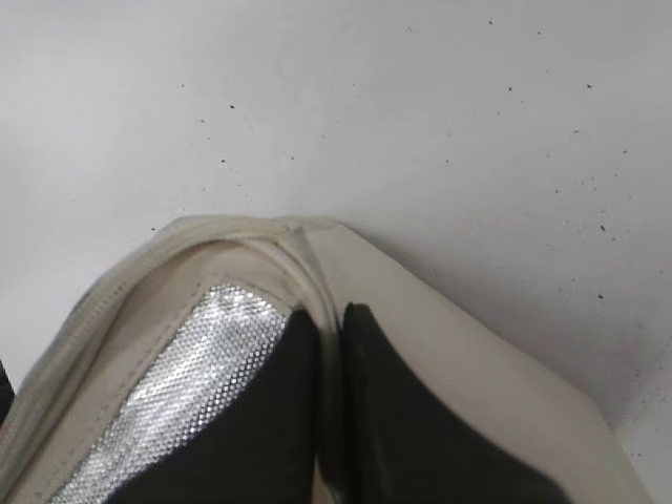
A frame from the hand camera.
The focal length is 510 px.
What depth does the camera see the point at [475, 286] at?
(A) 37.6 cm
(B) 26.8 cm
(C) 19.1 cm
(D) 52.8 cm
(C) 19.1 cm

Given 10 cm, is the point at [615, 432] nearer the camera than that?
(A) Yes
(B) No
(B) No

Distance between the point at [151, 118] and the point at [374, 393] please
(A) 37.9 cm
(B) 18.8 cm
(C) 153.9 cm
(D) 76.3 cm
(B) 18.8 cm

